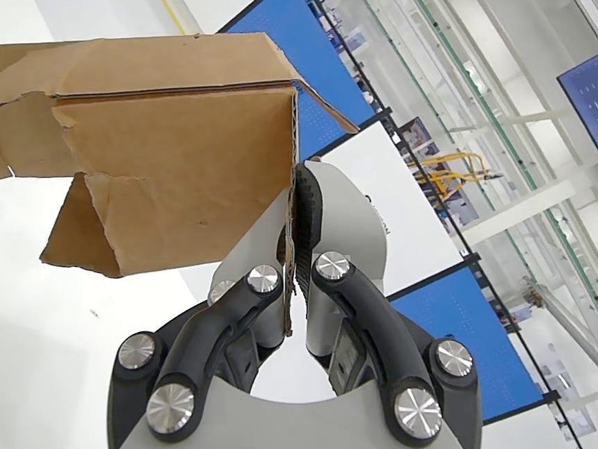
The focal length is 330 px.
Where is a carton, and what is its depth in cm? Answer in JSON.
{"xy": [175, 137], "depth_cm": 11.1}
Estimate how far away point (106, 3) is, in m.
1.945
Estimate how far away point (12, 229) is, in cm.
32.5
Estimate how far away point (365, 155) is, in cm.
290.1
